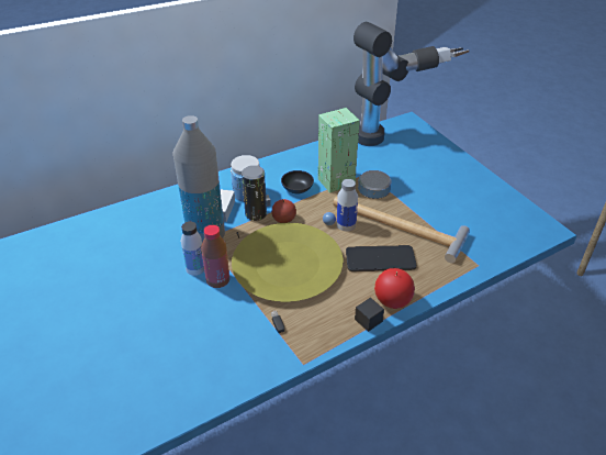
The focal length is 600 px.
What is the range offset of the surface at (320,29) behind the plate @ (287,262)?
0.32 m
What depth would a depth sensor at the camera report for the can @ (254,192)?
1.40 m
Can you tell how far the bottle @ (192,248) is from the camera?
1.28 m
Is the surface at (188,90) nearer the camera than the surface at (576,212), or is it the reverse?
the surface at (188,90)
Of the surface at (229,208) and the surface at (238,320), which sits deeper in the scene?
the surface at (229,208)
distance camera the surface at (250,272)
1.32 m
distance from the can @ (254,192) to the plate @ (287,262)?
0.18 m
